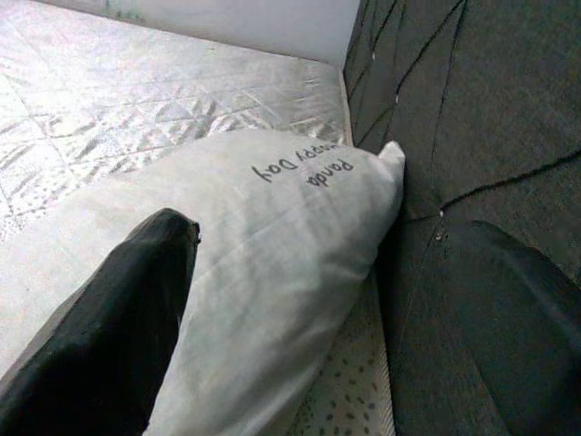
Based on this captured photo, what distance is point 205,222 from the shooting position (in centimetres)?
32.2

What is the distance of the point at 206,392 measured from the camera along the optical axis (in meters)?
0.232

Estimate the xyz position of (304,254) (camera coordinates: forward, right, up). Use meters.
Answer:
(0.330, 0.012, -0.032)

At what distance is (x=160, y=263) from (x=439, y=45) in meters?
0.476

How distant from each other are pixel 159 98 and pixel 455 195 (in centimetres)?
71.9

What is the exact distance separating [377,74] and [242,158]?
43.8cm

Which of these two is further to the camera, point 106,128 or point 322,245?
point 106,128

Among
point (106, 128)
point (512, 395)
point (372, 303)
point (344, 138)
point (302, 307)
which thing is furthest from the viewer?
point (344, 138)

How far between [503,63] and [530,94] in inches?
2.22

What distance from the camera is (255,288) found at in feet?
0.954

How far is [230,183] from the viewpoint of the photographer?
1.216 ft

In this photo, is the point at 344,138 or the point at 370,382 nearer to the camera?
the point at 370,382

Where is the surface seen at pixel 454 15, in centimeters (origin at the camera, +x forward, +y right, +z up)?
(41.5, 18.3, 22.6)

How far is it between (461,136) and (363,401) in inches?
11.34

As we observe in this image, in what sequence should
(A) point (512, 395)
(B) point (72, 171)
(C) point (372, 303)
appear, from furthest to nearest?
(B) point (72, 171) > (C) point (372, 303) > (A) point (512, 395)

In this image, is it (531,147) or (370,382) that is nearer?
(531,147)

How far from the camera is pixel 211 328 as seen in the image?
0.257 m

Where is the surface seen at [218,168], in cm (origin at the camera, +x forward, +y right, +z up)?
(39.3, -7.6, 5.2)

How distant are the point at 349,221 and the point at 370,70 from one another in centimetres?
52.1

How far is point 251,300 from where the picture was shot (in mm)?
283

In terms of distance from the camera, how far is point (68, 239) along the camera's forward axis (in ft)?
0.982

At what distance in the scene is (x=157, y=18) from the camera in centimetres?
119.5

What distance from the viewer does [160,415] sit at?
0.701 ft
